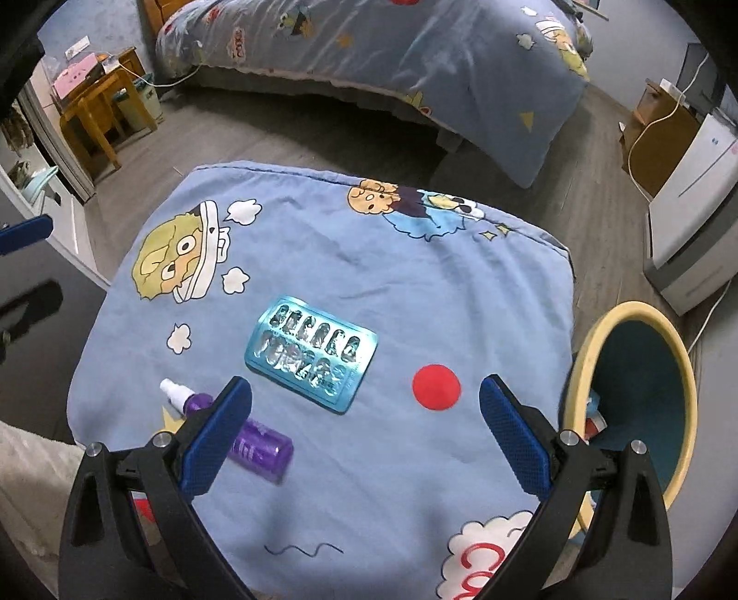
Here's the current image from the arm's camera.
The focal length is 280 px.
<question>Quick one: depth of the blister pack near [312, 359] in cm?</question>
<answer>21.5 centimeters</answer>
<question>Find the distance between the spot at pixel [545, 206] and the camera. Report lengths in cm.</question>
<answer>60.7 centimeters</answer>
<question>For this image, determine the depth of the cartoon-print cover near [415, 259]. Report lengths in cm.</question>
<answer>25.7 centimeters</answer>
<question>How much is the distance from the blister pack near [312, 359] to the cartoon-print cover near [415, 259] in cm?</question>
<answer>12.9 centimeters</answer>
